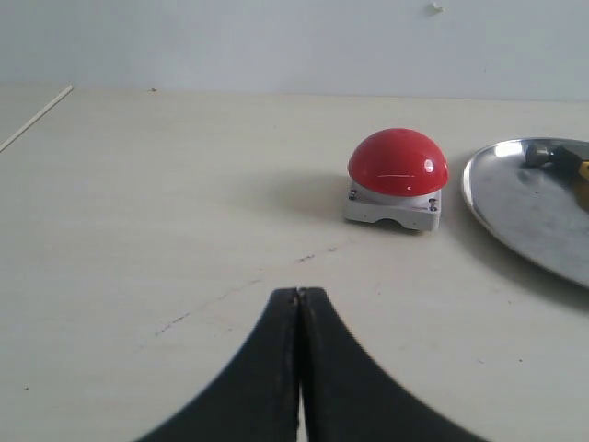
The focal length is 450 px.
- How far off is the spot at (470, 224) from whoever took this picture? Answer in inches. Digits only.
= 16.5
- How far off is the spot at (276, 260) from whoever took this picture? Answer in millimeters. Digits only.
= 377
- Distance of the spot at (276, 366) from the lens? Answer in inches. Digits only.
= 3.1
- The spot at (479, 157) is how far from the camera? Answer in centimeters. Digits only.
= 48.2
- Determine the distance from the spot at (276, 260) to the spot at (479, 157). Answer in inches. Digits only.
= 10.0
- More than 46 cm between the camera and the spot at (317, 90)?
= Yes.
